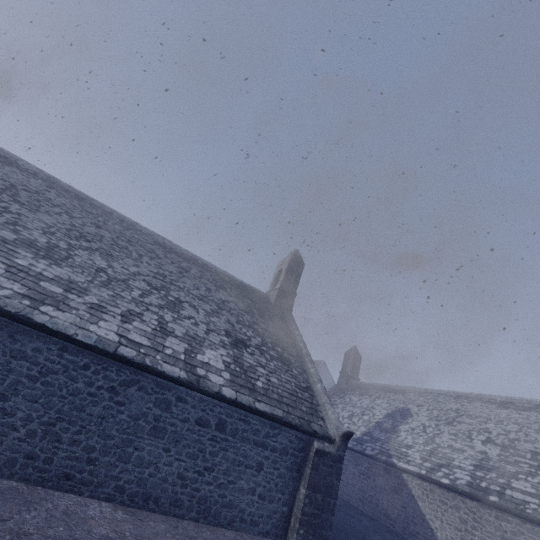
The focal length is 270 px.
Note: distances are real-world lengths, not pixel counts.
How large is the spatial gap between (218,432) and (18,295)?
6.19m

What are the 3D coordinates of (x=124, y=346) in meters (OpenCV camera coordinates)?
(-3.84, 2.02, 7.13)

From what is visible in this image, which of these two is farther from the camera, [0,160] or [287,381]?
[0,160]

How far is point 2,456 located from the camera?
555 cm

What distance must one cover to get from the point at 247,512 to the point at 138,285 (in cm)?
770

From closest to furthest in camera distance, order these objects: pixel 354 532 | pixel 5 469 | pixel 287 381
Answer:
1. pixel 5 469
2. pixel 287 381
3. pixel 354 532

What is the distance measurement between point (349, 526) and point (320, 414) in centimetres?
631

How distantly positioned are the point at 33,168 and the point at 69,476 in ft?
44.0

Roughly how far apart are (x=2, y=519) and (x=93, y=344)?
10.3 feet

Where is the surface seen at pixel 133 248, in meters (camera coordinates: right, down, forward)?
(-5.99, -0.95, 11.87)

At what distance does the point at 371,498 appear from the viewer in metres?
15.8

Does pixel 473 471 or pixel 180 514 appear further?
pixel 473 471

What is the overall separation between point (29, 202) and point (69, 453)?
905cm

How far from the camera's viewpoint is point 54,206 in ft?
36.2

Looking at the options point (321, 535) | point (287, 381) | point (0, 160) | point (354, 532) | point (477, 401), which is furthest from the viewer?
point (477, 401)

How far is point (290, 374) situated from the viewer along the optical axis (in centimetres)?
1081

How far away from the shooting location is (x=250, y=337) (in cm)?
1135

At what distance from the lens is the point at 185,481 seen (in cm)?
690

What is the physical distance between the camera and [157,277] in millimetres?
10953

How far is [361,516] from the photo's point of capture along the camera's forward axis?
46.9 ft

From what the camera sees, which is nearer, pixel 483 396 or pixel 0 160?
pixel 0 160

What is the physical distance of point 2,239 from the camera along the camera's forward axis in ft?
25.4

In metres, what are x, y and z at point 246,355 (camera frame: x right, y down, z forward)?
(-0.87, 3.20, 10.09)
